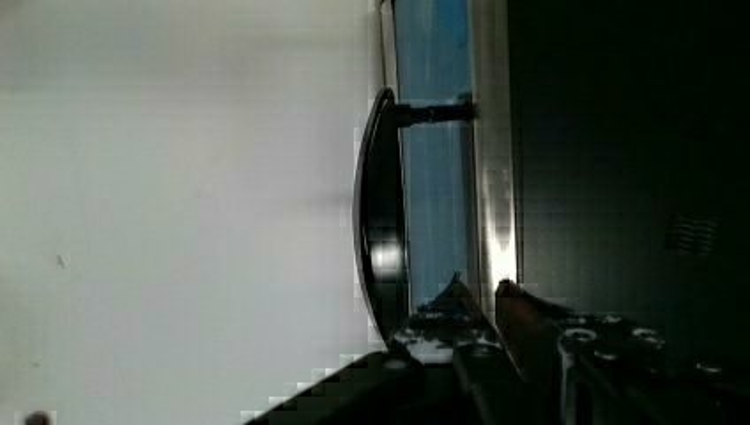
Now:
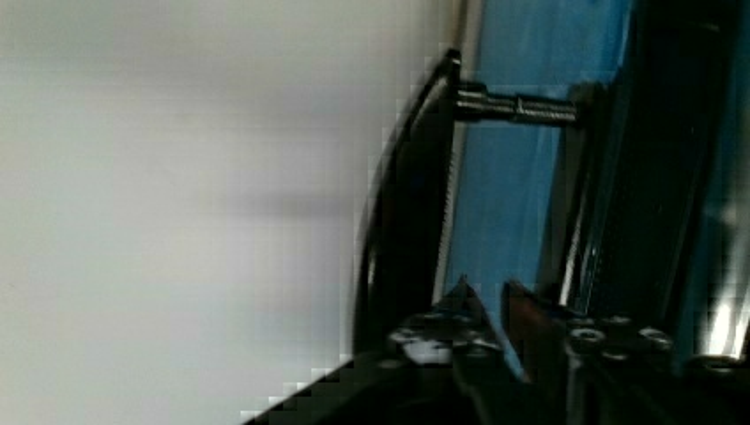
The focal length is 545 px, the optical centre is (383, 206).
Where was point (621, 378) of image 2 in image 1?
on the gripper
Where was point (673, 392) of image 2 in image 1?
on the gripper
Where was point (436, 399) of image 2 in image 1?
on the gripper
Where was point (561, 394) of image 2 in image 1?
on the gripper
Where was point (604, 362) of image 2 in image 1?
on the gripper
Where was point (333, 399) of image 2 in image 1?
on the gripper
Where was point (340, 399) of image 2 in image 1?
on the gripper
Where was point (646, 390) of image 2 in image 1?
on the gripper
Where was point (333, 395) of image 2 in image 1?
on the gripper
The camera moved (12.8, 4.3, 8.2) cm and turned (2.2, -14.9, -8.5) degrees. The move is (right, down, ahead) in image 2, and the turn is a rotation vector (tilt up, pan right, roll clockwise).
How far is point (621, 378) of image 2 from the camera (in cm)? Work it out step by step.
Same point in image 1: it moves with the camera, so can't triangulate
Estimated depth ≈ 10.4 cm
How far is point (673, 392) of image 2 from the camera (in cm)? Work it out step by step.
Same point in image 1: it moves with the camera, so can't triangulate
Estimated depth ≈ 9.1 cm
